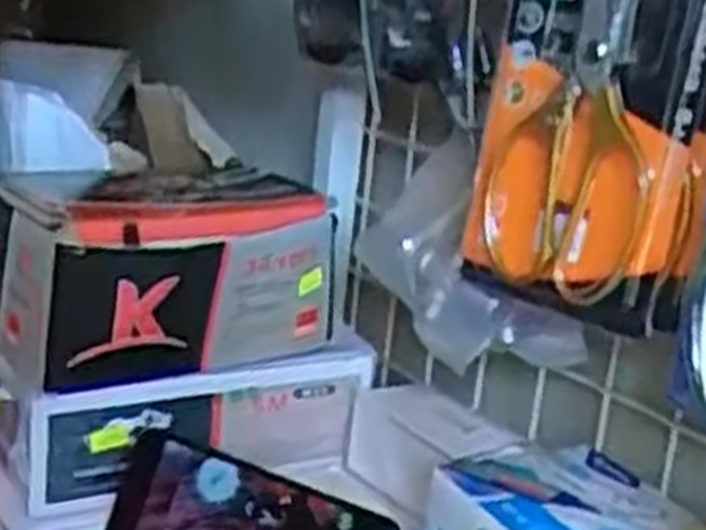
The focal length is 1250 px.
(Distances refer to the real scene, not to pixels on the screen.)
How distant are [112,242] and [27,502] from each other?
15.7 cm

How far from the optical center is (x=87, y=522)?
0.698 meters

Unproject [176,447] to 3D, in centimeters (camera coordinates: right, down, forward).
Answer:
(-9.8, 10.1, 69.1)

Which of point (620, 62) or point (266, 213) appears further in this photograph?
point (266, 213)

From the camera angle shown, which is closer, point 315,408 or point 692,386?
point 692,386

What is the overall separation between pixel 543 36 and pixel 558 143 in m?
0.060

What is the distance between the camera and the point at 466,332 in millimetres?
670

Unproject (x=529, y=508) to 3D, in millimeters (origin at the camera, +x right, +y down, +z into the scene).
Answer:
(86, 119, 614)

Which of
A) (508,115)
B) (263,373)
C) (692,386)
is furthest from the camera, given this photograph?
(263,373)

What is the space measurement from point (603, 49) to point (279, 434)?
12.01 inches

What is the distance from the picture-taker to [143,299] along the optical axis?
0.664m

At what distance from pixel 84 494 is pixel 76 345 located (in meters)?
0.095

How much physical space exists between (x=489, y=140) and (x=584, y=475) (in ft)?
0.599

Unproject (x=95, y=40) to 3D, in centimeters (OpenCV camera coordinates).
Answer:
(-23.7, -20.7, 113.6)

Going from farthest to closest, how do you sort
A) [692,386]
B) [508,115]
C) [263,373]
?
[263,373] → [508,115] → [692,386]

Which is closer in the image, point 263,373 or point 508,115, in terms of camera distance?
point 508,115

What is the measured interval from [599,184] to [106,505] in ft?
1.074

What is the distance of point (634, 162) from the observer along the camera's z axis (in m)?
0.599

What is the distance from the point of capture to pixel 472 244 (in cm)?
65.3

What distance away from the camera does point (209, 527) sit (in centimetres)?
67.6

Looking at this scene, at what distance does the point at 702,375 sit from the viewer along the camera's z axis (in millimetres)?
543

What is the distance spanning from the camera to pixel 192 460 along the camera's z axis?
2.254ft

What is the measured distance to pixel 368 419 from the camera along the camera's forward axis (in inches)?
30.32
